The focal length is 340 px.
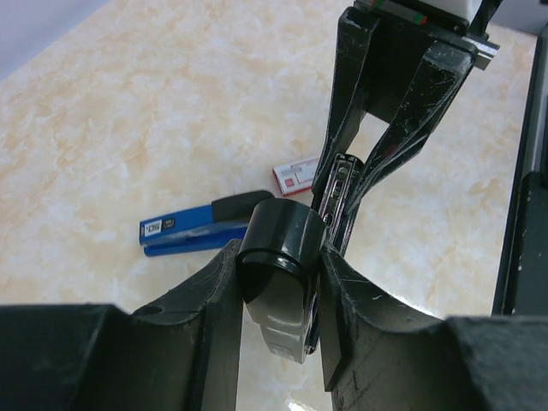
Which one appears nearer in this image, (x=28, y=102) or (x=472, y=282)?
(x=472, y=282)

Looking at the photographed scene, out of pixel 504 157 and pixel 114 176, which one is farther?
pixel 504 157

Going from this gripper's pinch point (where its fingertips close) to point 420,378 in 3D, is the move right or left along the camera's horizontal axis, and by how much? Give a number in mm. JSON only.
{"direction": "right", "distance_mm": 16}

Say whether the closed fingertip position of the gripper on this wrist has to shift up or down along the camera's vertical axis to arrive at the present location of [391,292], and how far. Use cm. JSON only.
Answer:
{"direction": "down", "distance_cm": 7.3}

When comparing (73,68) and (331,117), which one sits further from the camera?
(73,68)

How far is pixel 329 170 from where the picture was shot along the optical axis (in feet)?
0.788

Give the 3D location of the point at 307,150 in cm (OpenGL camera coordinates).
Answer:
(3.9, 7.4, -44.3)

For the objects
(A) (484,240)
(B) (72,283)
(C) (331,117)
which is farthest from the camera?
(A) (484,240)

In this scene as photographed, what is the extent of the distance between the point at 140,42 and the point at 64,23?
0.133m

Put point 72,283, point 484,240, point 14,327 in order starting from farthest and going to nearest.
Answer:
point 484,240 > point 72,283 > point 14,327

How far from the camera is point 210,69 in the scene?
0.507 metres

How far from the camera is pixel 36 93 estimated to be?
466 millimetres

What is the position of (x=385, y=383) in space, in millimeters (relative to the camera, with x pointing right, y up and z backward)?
(17, -29, -54)

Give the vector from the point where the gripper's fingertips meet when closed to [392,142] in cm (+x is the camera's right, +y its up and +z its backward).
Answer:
(7.0, 5.8, -5.8)

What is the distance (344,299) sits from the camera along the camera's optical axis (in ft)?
0.269

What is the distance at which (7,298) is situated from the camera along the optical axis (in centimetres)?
33.3

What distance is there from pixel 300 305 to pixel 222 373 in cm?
3.6

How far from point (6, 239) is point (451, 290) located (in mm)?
490

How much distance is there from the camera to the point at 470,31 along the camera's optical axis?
172 millimetres

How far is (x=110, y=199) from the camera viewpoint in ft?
1.286

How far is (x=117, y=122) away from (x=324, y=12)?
40.7 cm

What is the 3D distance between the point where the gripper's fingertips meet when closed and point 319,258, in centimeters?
3.1

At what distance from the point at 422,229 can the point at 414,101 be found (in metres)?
0.245

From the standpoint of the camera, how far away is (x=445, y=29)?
169 mm

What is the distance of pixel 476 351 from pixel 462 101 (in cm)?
56.8

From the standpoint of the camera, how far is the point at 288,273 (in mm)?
104

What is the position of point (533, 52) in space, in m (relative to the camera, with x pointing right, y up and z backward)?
(0.439, 0.264, -0.570)
